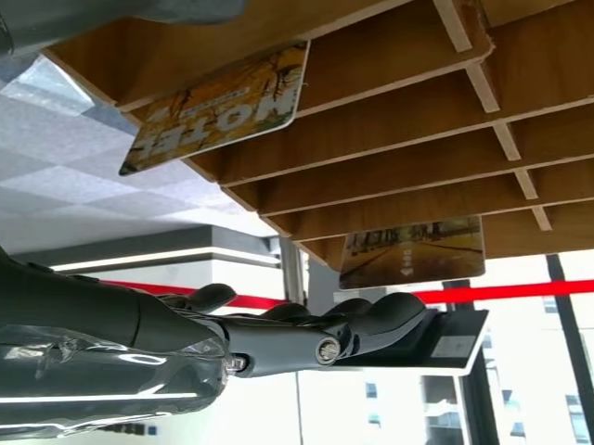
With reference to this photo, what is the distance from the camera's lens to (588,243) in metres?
0.169

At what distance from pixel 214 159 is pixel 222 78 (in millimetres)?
47

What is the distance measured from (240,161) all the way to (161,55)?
0.158ft

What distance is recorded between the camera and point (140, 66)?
13.1cm

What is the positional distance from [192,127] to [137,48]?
0.048 meters

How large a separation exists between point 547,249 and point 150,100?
0.554ft

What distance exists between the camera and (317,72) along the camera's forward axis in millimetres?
127

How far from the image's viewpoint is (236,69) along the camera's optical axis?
0.378 ft

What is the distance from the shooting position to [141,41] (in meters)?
0.133

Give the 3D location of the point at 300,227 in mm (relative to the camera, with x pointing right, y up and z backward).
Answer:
(1, -3, -193)

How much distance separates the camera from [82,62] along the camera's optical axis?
12.3 cm

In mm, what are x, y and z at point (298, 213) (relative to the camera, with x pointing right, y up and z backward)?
(0, 4, -194)

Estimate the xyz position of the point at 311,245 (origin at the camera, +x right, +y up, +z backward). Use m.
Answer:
(0.007, -0.011, -0.201)

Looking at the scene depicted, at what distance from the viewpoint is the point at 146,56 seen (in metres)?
0.131

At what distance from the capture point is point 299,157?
0.485ft

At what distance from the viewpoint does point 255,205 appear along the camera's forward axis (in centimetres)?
17.9
